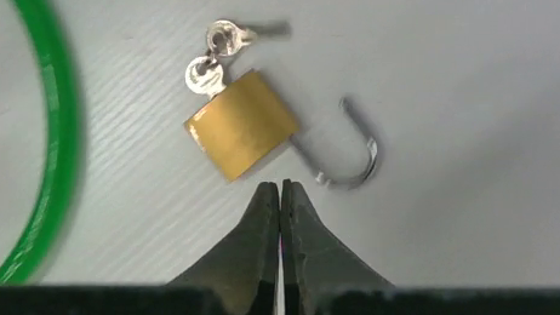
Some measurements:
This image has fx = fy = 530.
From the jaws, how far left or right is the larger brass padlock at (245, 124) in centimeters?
1.5 centimetres left

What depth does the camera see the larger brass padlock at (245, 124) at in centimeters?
20.9 centimetres

